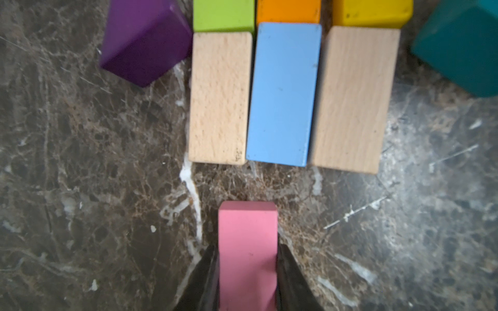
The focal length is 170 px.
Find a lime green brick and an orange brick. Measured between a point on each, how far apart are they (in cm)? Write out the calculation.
Lime green brick: pixel (218, 15), depth ≈ 8.3 cm
Orange brick: pixel (277, 11), depth ≈ 8.0 cm
Difference across the image ≈ 2.8 cm
Depth difference = 8.3 - 8.0 = 0.3 cm
Total distance = √(difference across the image² + depth difference²) = √(2.8² + 0.3²) = 2.8 cm
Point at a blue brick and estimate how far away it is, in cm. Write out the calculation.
Pixel: (288, 47)
Edges: (252, 89), (314, 95)
Apparent span = √((314 - 252)² + (95 - 89)²) = 62 px
Actual span ≈ 2.8 cm
Distance = focal length × actual span / apparent span = 170 × 2.8 / 62 = 7.7 cm
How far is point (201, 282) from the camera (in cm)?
6.8
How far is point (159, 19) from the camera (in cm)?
7.3
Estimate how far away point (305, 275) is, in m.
0.097
